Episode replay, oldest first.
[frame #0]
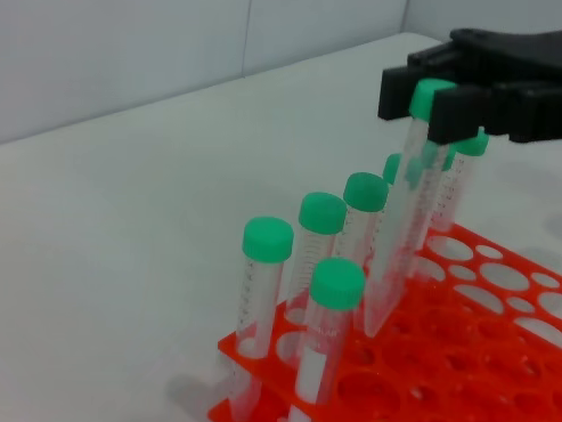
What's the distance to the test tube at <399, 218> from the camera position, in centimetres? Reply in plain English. The camera is 33 cm from the test tube at <399, 218>.
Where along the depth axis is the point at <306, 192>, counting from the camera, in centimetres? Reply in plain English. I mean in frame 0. Its depth is about 57 cm.
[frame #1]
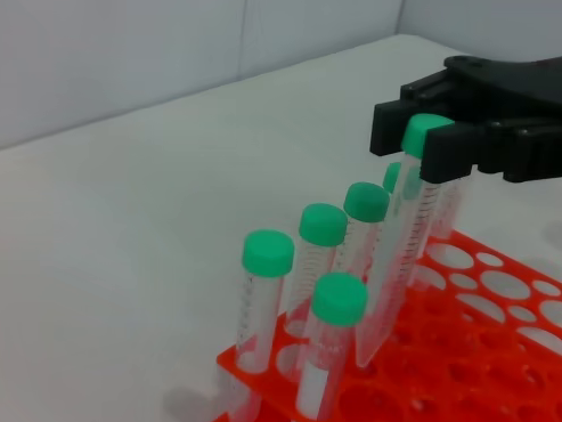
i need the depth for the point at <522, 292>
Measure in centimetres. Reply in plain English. 47 cm from the camera.
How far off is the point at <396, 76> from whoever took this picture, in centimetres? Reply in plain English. 87 cm.
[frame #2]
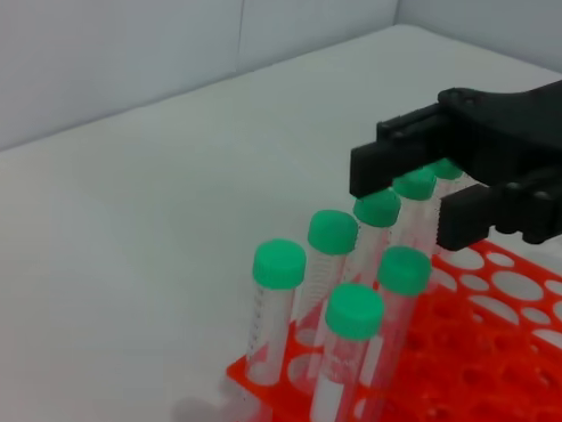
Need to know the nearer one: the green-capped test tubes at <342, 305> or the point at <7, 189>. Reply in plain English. Should be the green-capped test tubes at <342, 305>.
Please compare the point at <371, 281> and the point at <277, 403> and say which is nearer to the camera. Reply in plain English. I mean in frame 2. The point at <277, 403>, it seems.
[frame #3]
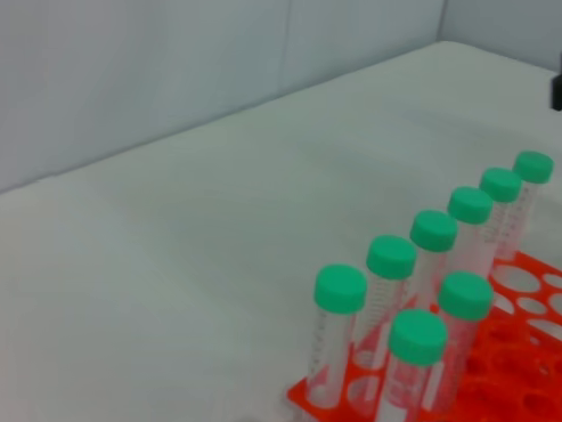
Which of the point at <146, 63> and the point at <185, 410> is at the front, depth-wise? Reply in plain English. That would be the point at <185, 410>.
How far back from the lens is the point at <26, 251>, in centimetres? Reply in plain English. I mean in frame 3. 47 cm.
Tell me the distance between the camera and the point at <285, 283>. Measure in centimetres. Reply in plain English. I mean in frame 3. I'd estimate 47 cm.
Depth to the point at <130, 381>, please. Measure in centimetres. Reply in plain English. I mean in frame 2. Somewhere near 36 cm.
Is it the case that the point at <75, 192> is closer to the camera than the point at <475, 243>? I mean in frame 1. no
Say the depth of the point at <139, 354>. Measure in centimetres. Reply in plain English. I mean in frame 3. I'd estimate 40 cm.
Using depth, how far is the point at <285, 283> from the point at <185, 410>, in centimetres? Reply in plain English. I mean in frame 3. It's about 13 cm.
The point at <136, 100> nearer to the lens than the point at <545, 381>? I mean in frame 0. no
